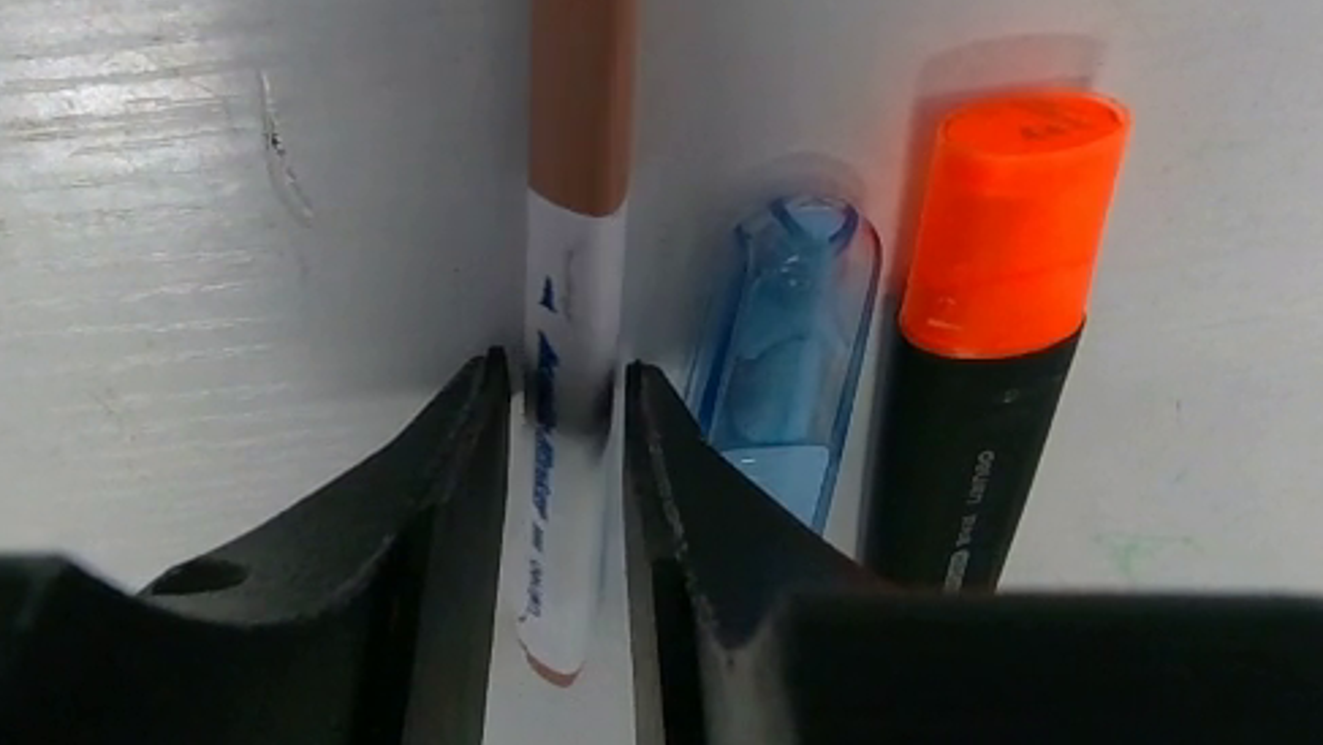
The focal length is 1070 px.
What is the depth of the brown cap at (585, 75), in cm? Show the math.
Real size ≈ 1.2 cm
Edges: (532, 73), (635, 77)
Apparent size = √((635 − 532)² + (77 − 73)²) = 103 px
Depth = focal length × real size / apparent size = 1070 × 1.2 / 103 = 12.5 cm
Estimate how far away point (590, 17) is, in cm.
11.8
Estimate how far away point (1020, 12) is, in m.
0.136
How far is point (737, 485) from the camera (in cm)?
9.8
